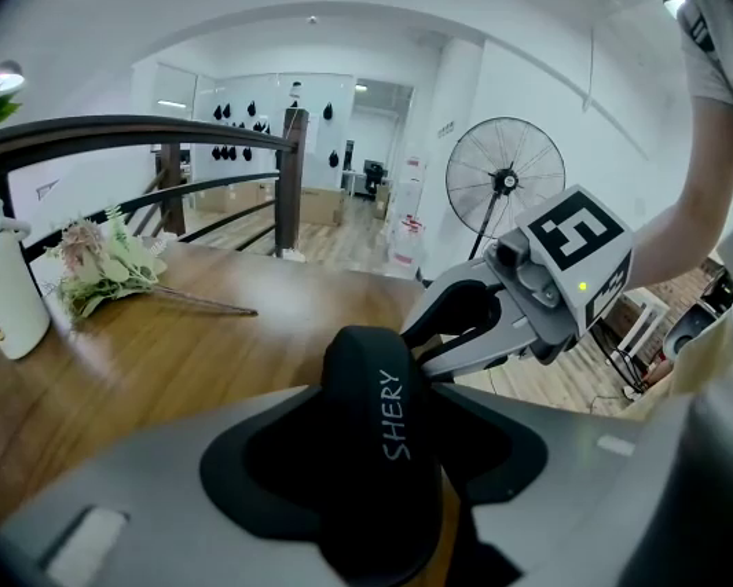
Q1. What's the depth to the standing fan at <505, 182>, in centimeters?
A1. 104.0

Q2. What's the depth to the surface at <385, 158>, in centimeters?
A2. 532.5

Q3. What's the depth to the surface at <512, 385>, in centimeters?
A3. 101.8

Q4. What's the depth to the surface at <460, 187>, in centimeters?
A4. 121.2

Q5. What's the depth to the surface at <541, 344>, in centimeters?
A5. 11.6

